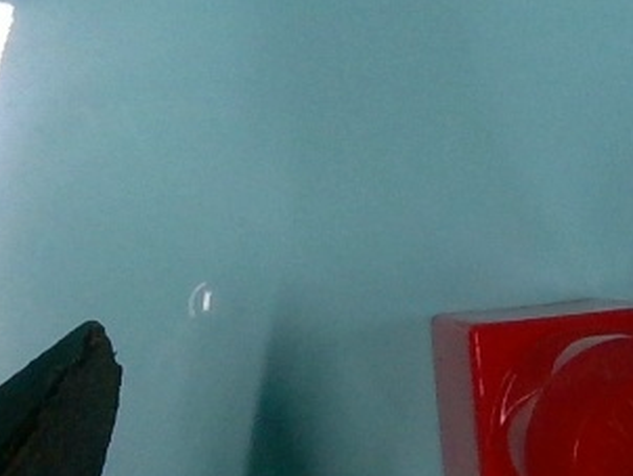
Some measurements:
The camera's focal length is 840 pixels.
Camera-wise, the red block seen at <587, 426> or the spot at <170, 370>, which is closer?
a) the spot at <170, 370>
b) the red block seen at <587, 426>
b
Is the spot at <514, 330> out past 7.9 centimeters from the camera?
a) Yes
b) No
a
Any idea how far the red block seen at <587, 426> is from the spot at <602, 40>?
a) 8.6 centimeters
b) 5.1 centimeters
a
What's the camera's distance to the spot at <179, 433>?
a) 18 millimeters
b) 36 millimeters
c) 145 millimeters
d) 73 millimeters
c
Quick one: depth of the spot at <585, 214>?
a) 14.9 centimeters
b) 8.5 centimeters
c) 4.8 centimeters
a
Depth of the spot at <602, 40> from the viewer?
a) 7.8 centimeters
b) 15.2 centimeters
b
